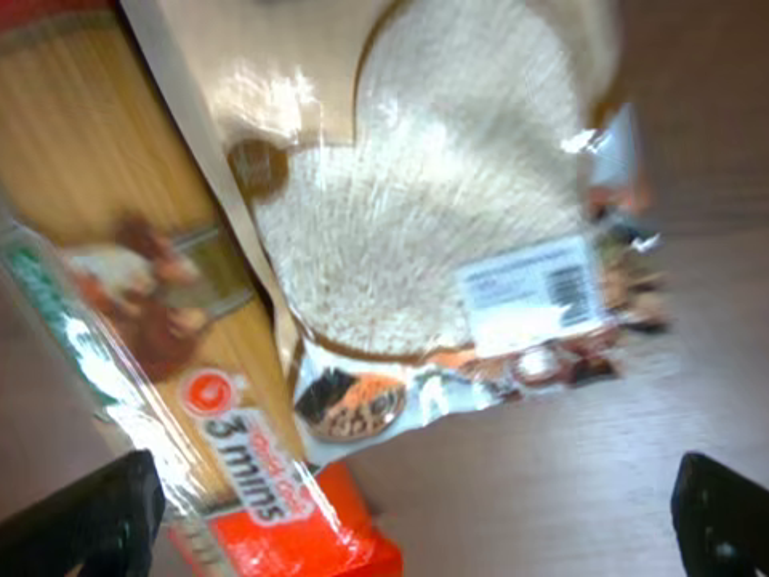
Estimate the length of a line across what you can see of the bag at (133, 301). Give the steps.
True size ≈ 7.4 cm
Endpoints: (54, 342), (235, 249)
Apparent size = √((235 - 54)² + (342 - 249)²) = 203 px
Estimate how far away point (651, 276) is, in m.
0.213
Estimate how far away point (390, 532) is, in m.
0.255
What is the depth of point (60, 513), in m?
0.070
